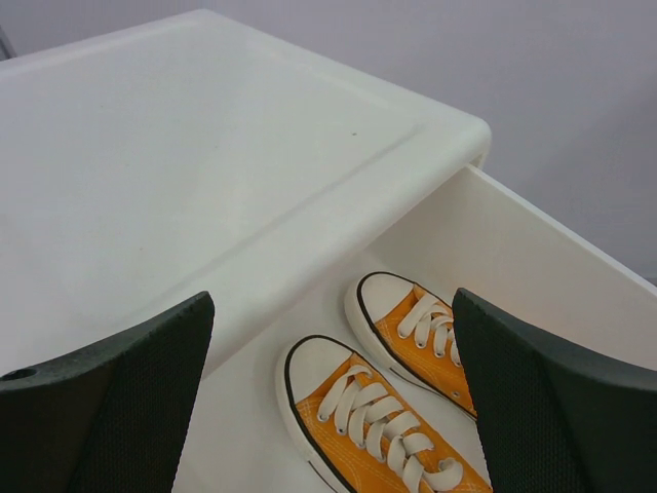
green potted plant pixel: can't see any green potted plant
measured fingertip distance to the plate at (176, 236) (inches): not in the image
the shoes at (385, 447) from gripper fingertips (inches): 7
